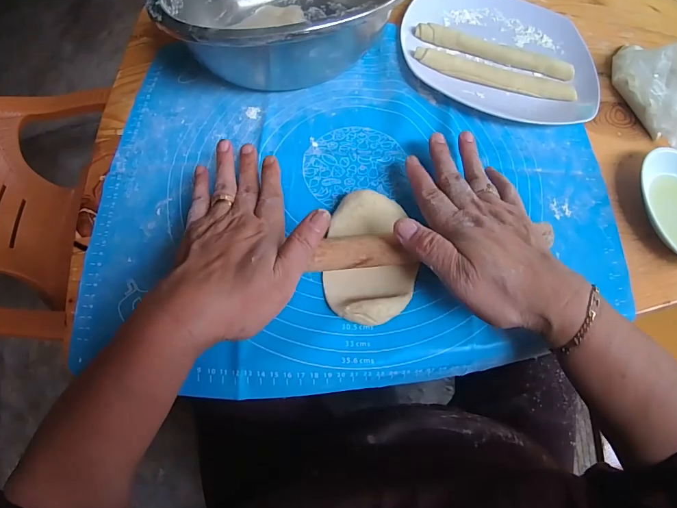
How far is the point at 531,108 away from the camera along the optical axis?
0.38 metres

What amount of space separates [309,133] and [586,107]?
0.984 ft

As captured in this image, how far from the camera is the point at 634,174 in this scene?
357 millimetres

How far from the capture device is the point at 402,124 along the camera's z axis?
384 millimetres

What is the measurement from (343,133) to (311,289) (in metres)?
0.15

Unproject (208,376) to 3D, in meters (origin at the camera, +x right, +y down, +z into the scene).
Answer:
(-0.099, 0.093, 0.301)

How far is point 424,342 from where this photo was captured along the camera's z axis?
0.31 metres

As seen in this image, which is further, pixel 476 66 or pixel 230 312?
pixel 476 66

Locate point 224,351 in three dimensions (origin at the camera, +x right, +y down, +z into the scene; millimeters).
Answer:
(-86, 73, 305)

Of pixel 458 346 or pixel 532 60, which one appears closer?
pixel 458 346

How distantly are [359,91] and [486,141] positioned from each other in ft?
0.44

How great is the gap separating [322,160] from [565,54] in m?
0.33

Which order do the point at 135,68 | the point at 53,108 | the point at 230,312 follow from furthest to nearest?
the point at 53,108, the point at 135,68, the point at 230,312

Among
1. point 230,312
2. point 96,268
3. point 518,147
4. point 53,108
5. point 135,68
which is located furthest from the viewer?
point 53,108

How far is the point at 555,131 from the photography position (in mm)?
382

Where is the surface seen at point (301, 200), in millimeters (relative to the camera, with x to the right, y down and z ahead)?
(-32, -45, 356)

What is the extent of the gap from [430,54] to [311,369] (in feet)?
1.06

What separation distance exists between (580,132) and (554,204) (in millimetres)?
106

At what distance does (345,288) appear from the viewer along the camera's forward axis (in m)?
0.32

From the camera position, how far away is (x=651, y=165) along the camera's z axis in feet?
1.05

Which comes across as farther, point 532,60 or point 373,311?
point 532,60

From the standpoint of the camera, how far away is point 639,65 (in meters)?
0.36

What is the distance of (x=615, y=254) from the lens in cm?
32.9
